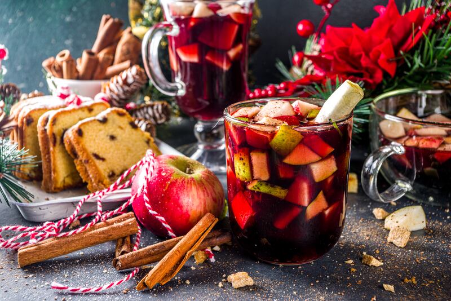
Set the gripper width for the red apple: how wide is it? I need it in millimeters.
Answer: 63 mm
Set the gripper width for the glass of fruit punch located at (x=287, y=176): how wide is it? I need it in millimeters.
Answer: 75 mm
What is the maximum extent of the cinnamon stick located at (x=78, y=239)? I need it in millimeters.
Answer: 84 mm
